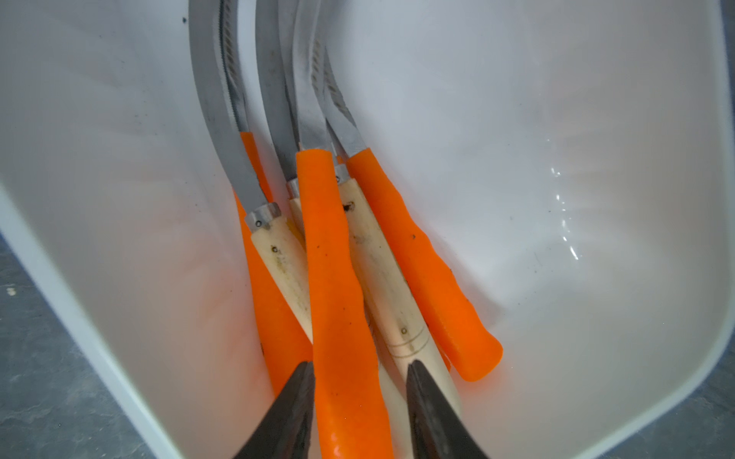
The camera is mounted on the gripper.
best vertical move in the frame to get away from the white storage box near (544, 121): down
The gripper backs away from the orange-handled sickle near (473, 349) by moving to the left.
If the white storage box near (544, 121) were picked up and set down at the pale wooden handle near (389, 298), it would have traveled across the image to the left.
The white storage box near (544, 121) is the target; the vertical direction the orange-handled sickle needs to travel in the image is up.
